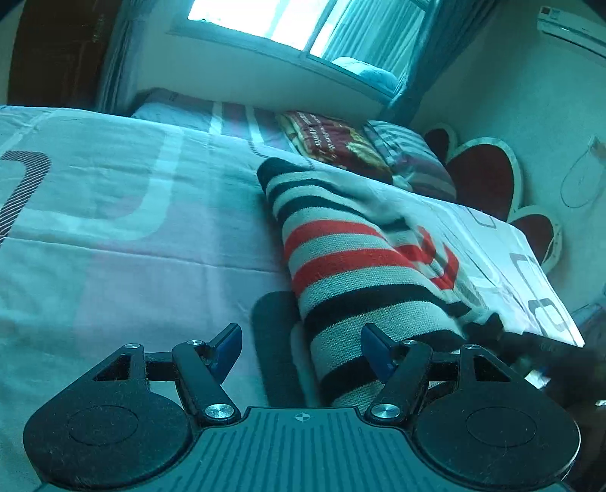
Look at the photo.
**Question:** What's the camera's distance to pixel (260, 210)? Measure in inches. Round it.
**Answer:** 11 in

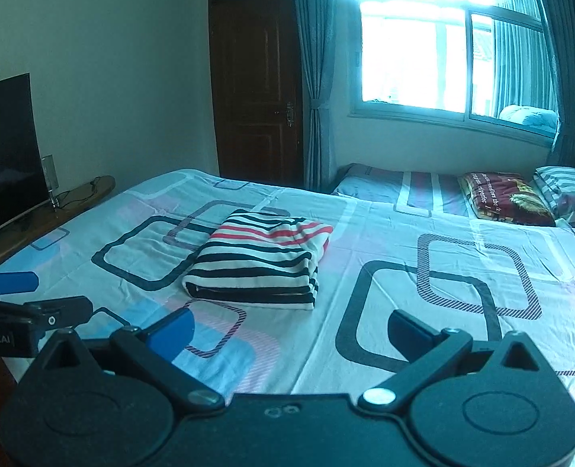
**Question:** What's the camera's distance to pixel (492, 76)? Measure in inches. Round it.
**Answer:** 88 in

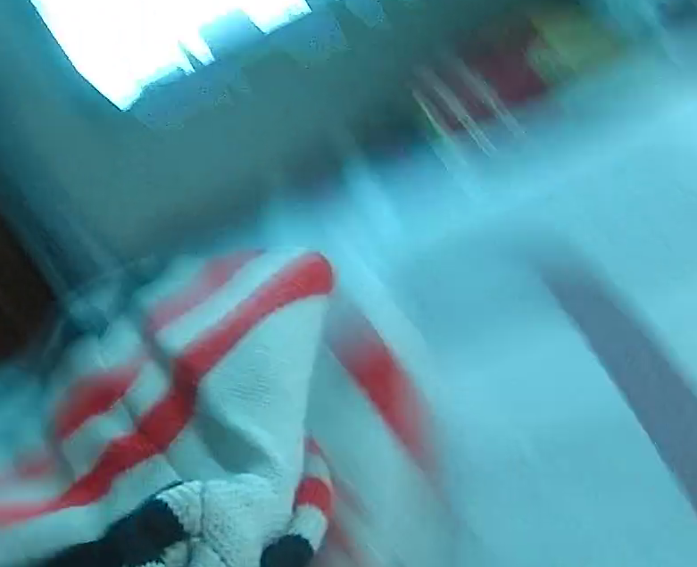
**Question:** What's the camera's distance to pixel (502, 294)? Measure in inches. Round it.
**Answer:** 12 in

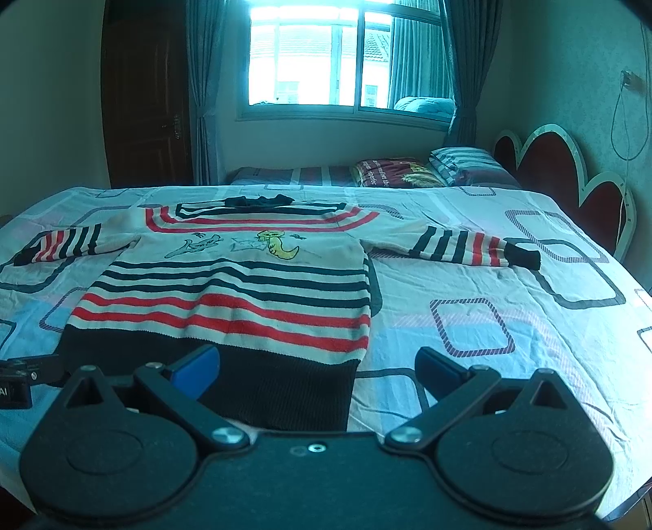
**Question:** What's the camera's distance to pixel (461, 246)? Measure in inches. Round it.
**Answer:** 21 in

